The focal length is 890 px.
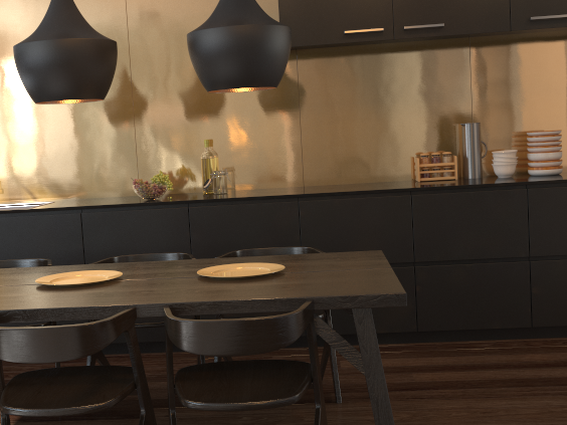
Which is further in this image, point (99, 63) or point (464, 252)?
point (464, 252)

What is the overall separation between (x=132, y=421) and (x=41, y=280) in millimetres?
792

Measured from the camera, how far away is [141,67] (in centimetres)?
570

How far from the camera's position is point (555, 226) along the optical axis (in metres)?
5.00

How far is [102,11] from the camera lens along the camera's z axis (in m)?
5.68

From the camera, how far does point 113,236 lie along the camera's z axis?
16.7ft

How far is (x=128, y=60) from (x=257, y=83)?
2536 millimetres

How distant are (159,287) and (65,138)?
2.71 m

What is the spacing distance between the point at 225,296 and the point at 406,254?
2158 mm

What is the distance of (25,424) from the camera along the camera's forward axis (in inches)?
155

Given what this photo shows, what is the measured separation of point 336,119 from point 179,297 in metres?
2.82

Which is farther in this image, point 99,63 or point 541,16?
point 541,16

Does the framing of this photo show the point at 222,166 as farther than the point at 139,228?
Yes

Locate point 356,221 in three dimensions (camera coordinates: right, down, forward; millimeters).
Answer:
(407, 51, 5034)

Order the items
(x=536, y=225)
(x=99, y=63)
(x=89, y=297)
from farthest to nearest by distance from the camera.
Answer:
(x=536, y=225) → (x=99, y=63) → (x=89, y=297)

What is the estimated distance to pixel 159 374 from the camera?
469cm

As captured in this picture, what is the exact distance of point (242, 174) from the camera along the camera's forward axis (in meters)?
5.73

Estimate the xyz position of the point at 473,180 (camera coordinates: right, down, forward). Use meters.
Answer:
(1.12, -0.19, 5.35)

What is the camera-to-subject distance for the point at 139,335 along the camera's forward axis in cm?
513

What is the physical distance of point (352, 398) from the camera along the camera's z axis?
4.11m

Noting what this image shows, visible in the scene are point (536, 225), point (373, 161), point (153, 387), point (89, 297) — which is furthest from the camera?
point (373, 161)

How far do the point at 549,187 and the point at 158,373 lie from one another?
237 centimetres

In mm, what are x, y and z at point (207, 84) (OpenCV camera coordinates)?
(-294, -493, 3427)
